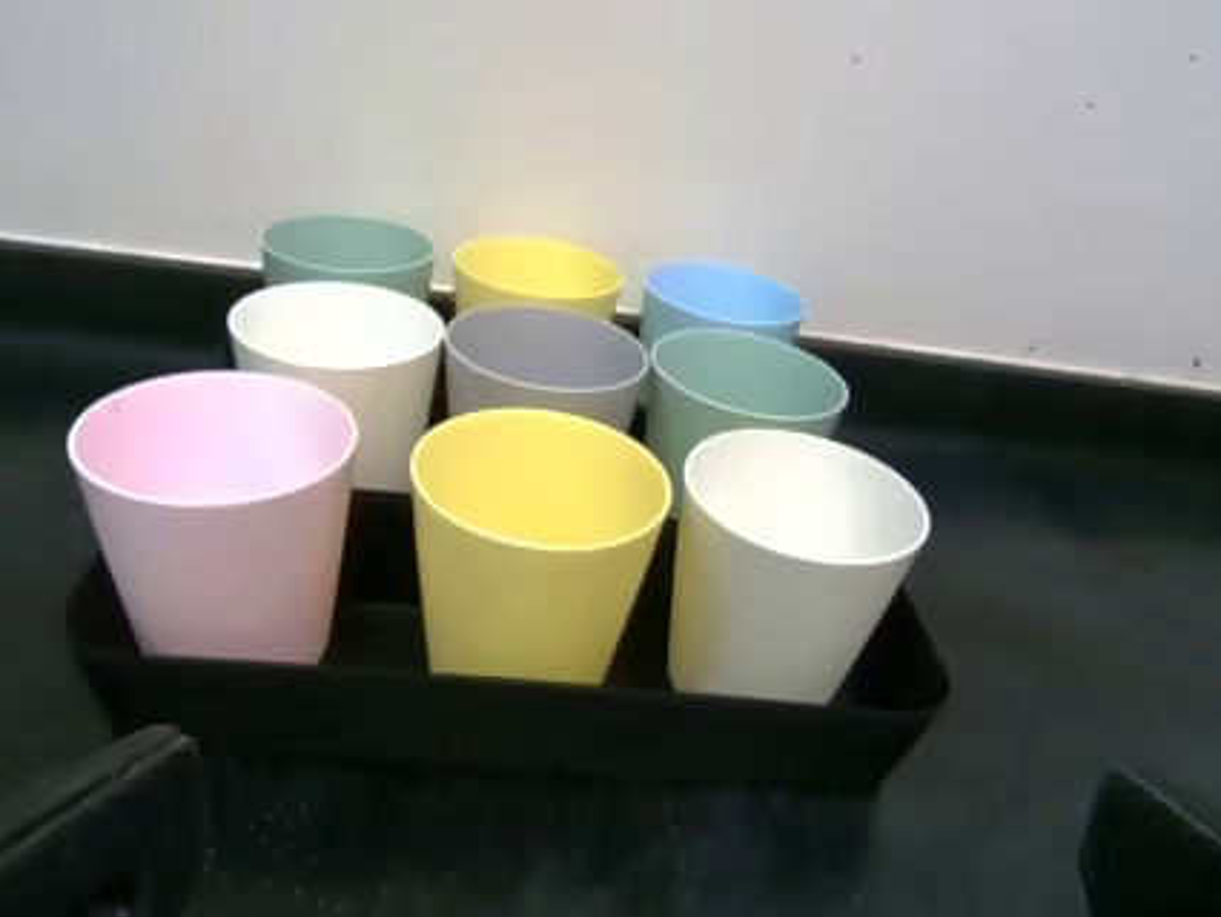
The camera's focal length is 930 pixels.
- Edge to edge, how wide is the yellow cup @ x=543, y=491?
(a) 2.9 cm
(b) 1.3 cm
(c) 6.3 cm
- c
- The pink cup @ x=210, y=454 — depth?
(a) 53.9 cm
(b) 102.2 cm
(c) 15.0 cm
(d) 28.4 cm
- d
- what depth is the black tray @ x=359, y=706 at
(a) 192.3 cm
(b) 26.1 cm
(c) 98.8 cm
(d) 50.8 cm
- b
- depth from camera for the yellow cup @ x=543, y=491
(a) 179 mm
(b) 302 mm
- b
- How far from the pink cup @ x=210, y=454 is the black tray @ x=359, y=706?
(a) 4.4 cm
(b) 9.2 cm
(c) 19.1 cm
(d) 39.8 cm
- b
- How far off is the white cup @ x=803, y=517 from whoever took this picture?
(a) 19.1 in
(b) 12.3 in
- b
